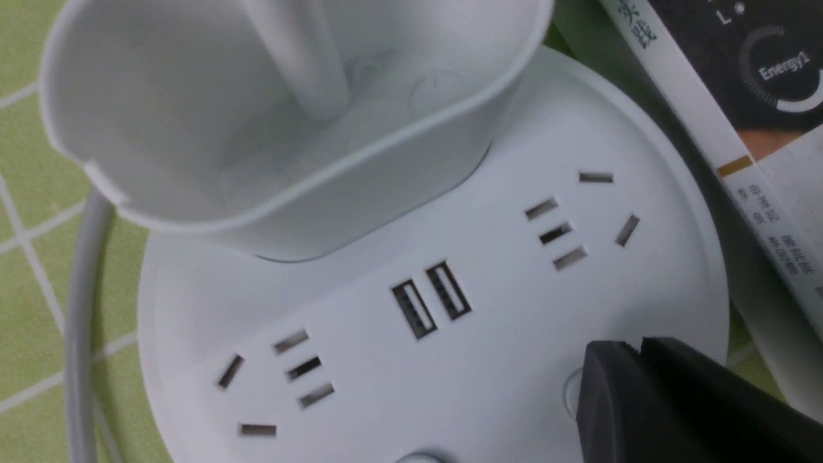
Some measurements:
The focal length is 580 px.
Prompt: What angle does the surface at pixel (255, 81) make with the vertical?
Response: around 0°

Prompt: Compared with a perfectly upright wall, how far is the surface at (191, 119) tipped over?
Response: around 4°

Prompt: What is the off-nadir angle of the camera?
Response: around 8°

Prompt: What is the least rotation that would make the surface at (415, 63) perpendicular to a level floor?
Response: around 86°

